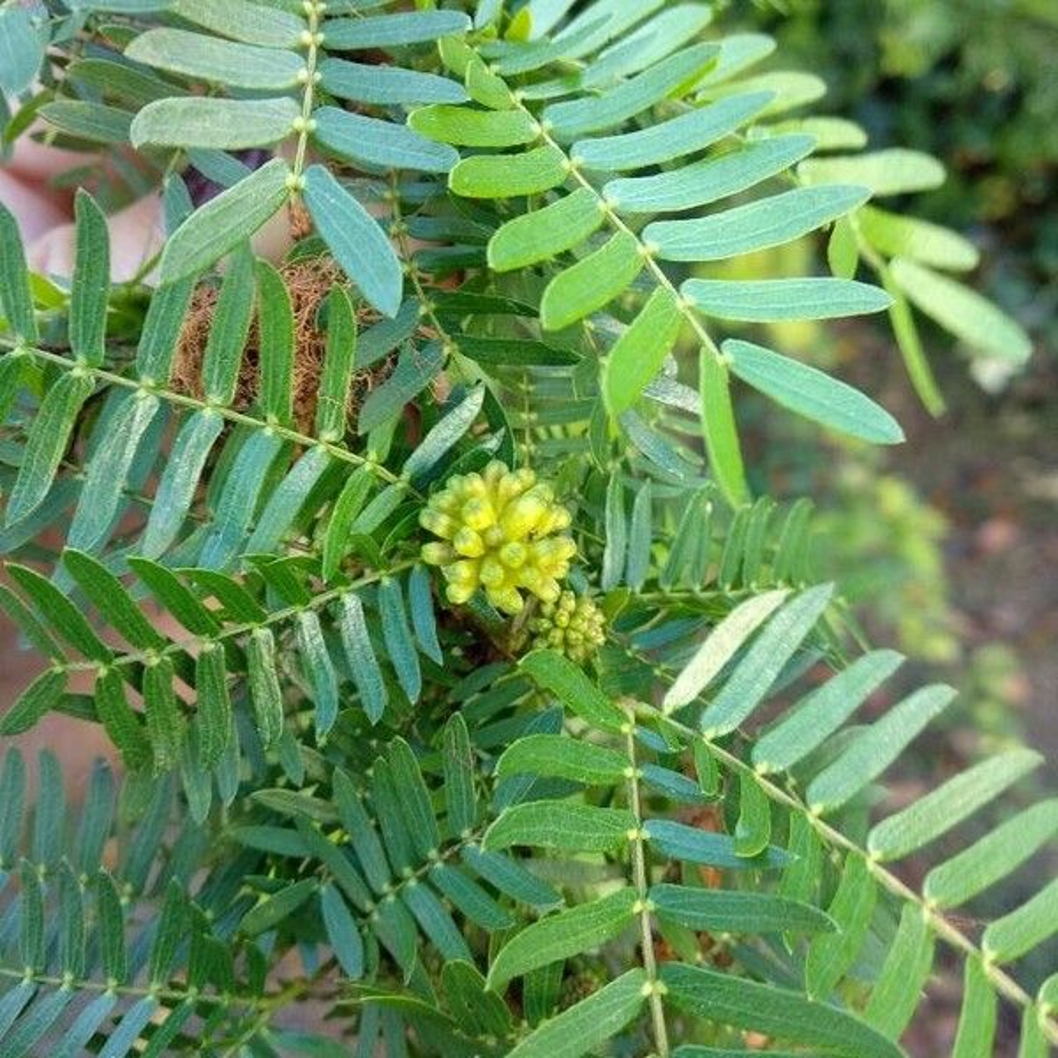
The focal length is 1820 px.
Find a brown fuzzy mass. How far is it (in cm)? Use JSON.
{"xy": [305, 344], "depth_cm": 17.8}
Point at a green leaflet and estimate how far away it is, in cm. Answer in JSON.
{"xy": [753, 224], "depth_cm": 15.0}
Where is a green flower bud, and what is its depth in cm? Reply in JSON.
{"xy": [499, 536], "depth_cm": 16.0}
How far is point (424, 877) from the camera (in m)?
0.176
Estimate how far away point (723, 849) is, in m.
0.156
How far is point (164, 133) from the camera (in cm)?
14.3
